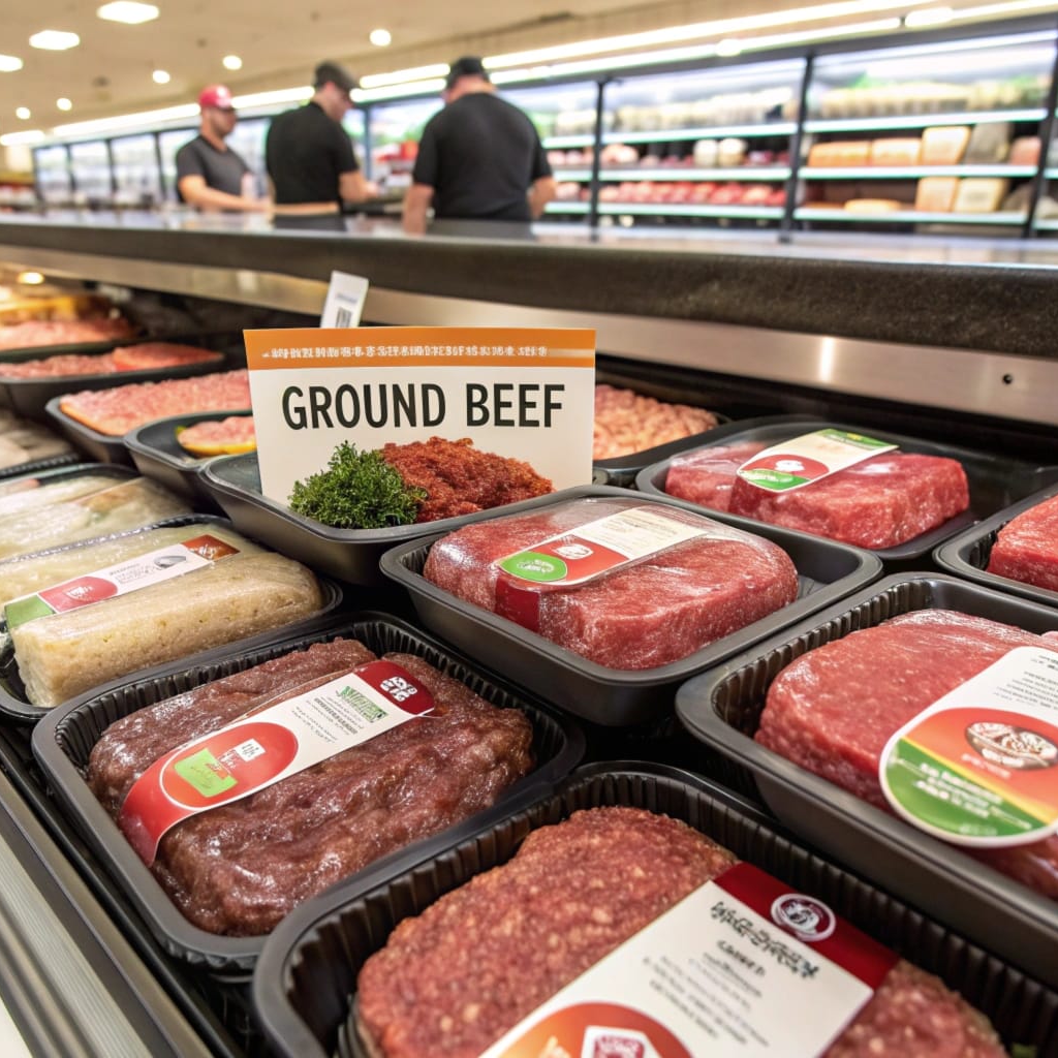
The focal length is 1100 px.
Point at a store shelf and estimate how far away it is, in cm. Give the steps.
Position in the image: (921, 121)
Edges: (804, 126), (1043, 114)
Apparent size = sqrt((1043 - 804)^2 + (126 - 114)^2) = 239 px
Actual size: about 85.0 cm
Distance from the camera = focal length * actual size / apparent size = 1100 * 85.0 / 239 = 391.2 cm
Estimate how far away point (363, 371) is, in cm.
85.9
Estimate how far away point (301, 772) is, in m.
0.622
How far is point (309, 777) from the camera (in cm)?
62.2
